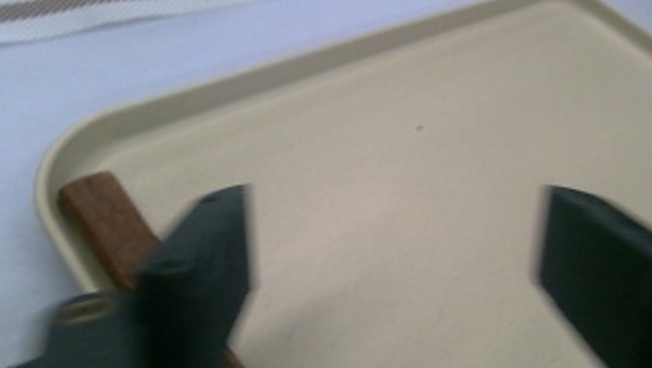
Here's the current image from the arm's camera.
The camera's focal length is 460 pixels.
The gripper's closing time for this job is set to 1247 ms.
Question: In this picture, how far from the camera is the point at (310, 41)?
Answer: approx. 0.235 metres

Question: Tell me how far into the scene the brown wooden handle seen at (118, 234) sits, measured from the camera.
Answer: approx. 0.125 metres

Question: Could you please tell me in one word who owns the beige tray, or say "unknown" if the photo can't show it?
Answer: Unknown

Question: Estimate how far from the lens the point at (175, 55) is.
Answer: approx. 0.202 metres

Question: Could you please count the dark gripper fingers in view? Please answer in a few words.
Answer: Two gripper fingers.

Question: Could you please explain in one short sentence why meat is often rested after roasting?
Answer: Resting lets the meat hold on to more of its juices when it is cut.

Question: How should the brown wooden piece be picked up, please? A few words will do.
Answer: Grip it firmly across its narrow sides.

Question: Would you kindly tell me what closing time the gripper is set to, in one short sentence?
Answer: The gripper's closing time is set to 1247 ms.

